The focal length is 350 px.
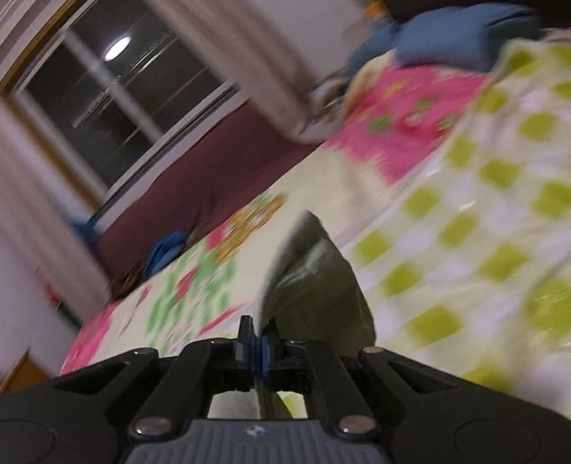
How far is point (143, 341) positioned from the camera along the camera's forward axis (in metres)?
0.861

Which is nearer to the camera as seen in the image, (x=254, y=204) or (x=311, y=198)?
(x=311, y=198)

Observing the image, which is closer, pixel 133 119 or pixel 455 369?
pixel 455 369

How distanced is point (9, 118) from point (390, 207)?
2.821 metres

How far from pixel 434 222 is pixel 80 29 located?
2.719 m

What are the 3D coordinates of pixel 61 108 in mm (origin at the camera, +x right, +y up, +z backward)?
(-1727, 991, -2175)

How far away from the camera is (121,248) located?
225.7cm

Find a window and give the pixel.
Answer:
(120, 92)

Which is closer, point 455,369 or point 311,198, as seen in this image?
point 455,369

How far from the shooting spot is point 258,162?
212.5 centimetres

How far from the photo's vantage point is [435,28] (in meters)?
0.577

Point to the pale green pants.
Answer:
[315,283]

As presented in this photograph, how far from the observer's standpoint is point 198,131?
7.187 feet

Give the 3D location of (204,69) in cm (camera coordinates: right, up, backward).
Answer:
(-55.3, 115.6, -221.0)

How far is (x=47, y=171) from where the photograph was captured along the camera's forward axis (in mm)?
2169

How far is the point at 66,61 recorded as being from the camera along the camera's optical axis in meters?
2.021

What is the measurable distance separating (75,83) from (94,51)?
29.0cm

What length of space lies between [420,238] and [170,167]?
6.650 ft

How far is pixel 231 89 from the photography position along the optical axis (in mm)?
2113
